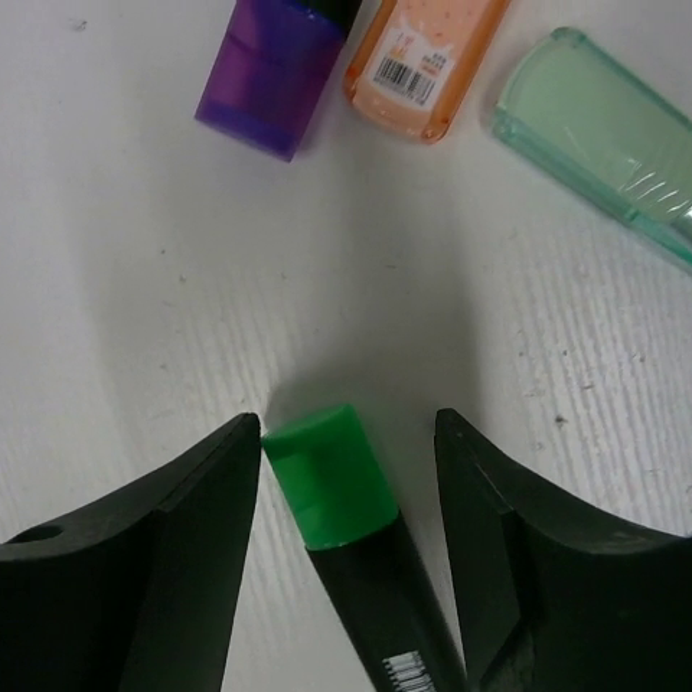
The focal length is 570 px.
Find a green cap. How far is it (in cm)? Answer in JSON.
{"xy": [333, 469], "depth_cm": 14.0}
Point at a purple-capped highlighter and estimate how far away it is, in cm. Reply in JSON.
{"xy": [271, 65], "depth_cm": 13.0}
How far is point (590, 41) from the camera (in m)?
0.127
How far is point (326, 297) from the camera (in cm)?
15.0
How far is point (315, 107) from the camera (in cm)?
13.8
